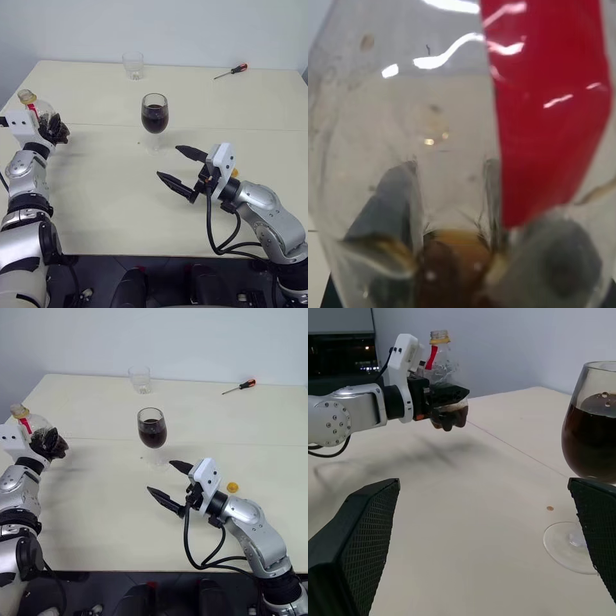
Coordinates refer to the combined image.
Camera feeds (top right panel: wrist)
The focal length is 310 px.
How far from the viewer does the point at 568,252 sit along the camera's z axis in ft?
0.27

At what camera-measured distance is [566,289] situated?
0.211 feet

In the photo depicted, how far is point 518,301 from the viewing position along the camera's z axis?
58 mm

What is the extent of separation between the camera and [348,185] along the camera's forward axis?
176 mm

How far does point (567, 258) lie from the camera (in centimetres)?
7.8

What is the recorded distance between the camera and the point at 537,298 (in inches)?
2.39

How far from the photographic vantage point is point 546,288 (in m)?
0.06

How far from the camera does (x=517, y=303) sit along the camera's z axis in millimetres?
58

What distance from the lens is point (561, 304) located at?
61 mm
